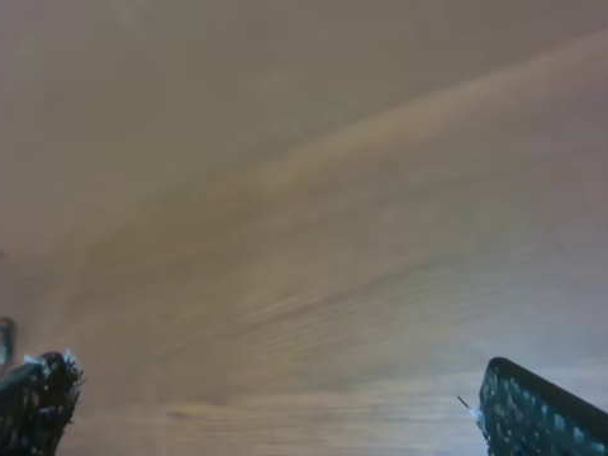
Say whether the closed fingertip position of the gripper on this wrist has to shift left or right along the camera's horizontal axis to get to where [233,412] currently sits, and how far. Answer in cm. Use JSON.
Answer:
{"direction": "left", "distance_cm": 6.8}

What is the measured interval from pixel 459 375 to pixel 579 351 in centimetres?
8.9

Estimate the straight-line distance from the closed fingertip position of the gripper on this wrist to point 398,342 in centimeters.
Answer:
31.3

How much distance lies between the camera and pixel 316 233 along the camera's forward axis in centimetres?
51.0

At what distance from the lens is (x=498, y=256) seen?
1.270 feet

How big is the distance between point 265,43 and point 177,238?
0.319 m

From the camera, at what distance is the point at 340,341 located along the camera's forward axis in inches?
16.23

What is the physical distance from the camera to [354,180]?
1.744ft

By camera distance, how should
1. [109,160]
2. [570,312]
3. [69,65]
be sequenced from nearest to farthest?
[570,312] → [69,65] → [109,160]

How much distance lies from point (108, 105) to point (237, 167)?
0.704 feet

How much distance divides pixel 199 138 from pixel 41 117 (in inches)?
9.70

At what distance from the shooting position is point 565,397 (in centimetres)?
7.6

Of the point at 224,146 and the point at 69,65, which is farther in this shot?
the point at 224,146

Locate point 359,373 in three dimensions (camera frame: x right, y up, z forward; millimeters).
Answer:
(51, -135, 385)

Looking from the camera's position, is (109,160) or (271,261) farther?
(109,160)

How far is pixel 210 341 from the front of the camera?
1.606 ft

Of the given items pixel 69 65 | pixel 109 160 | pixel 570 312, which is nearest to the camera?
pixel 570 312

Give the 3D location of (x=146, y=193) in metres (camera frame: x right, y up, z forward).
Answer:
(-0.288, 0.064, 0.736)

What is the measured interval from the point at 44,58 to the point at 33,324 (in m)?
0.453

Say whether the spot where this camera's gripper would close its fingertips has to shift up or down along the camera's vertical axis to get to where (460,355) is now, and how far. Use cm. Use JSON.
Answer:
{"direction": "down", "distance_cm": 7.3}

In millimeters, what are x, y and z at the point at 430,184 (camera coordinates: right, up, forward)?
(142, 49, 472)

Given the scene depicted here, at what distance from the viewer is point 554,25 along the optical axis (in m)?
0.489

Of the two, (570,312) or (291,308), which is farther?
(291,308)

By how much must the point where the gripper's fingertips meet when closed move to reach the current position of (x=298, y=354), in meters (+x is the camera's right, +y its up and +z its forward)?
(-0.001, -0.096, 0.331)

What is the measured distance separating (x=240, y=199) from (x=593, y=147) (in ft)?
1.425

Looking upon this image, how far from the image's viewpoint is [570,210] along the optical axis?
0.381 metres

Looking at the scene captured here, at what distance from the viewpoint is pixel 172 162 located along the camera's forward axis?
678 millimetres
